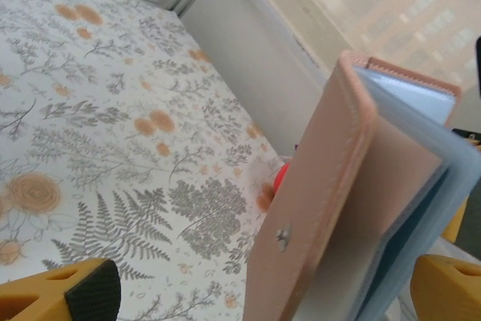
Right now, the card holder at pixel [329, 215] is 1.0 inches from the gripper tips.
